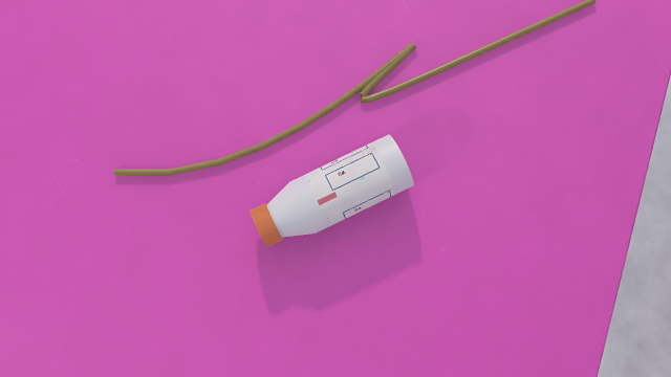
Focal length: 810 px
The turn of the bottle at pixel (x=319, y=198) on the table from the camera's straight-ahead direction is 63°.
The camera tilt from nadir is 6°.
